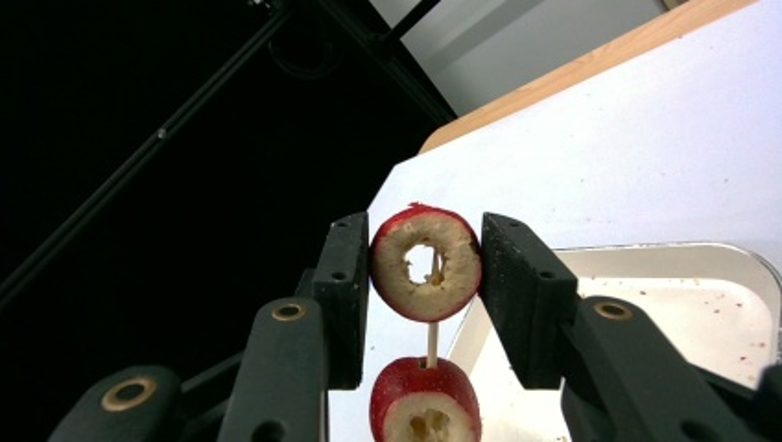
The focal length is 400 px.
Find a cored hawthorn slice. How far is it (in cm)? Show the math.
Position in the image: (426, 225)
Edges: (371, 262), (480, 262)
Apparent span = 480 − 371 = 109 px
Actual span ≈ 2.4 cm
Distance = focal length × actual span ÷ apparent span = 400 × 2.4 ÷ 109 = 8.8 cm
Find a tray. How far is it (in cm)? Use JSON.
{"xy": [705, 284], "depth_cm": 17.4}
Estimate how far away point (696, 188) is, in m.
0.211
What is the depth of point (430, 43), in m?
1.583
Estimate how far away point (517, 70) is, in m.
1.513
